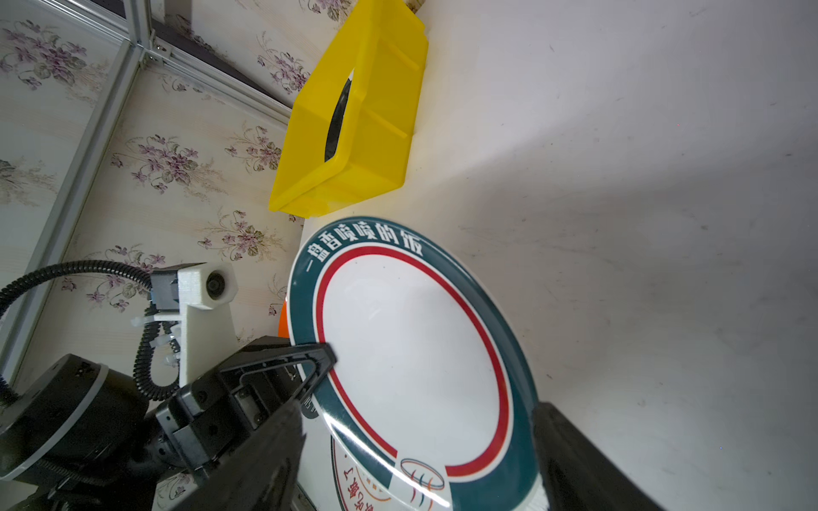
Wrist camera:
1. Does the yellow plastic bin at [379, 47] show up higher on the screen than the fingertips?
yes
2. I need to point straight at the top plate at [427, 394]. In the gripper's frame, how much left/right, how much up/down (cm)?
right 1.0 centimeters and down 6.0 centimeters
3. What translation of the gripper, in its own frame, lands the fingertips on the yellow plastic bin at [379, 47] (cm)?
left 3.7 centimeters, up 14.0 centimeters and forward 35.2 centimeters
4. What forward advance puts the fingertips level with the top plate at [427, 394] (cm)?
5.6 centimeters
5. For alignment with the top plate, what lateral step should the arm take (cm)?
right 1.0 centimeters
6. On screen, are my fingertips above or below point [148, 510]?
above
